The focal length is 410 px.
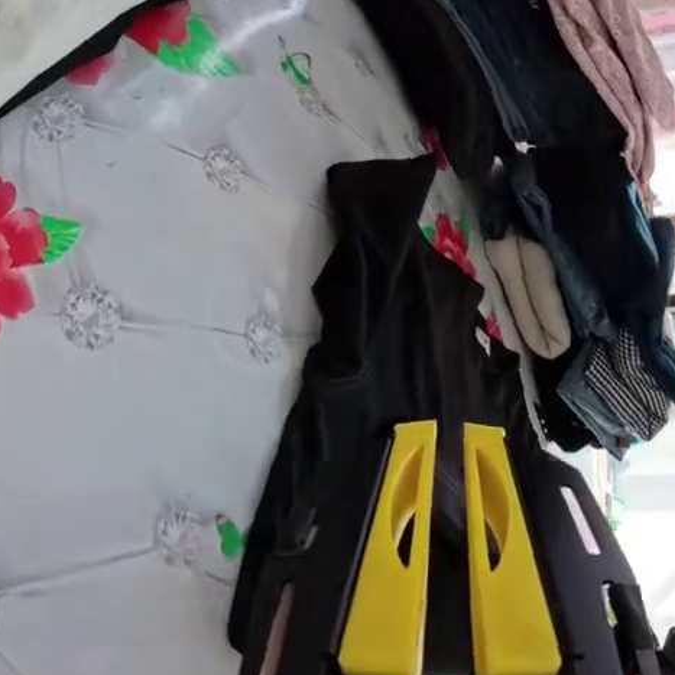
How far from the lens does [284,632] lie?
0.200 ft

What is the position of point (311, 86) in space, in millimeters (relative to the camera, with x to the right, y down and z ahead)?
(-38, -241, 368)

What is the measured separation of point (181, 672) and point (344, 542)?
19.0cm

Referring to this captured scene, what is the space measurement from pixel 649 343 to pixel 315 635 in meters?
0.762

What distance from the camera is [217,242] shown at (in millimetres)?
270

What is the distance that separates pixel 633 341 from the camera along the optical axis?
0.621 meters

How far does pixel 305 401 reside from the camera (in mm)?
300

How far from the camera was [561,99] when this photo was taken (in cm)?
47.6

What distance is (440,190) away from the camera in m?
0.567

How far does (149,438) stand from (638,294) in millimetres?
710

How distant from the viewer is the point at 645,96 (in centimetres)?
40.0

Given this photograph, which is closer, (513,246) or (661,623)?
(513,246)

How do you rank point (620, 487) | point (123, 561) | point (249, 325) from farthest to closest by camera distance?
point (620, 487) → point (249, 325) → point (123, 561)

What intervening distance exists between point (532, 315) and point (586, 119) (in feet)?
1.208

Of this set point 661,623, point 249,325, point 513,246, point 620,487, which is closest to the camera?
point 249,325

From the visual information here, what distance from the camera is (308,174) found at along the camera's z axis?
1.145 ft

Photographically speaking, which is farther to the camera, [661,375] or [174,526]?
[661,375]

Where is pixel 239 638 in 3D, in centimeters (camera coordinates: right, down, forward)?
(-7.3, 17.5, 20.6)

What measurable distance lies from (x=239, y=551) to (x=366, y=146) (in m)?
0.399

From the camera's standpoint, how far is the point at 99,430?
0.189 m

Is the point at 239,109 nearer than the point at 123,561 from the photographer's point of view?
No

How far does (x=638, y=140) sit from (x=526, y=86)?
177 mm

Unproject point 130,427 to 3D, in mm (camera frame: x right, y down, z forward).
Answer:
(-110, 40, 202)
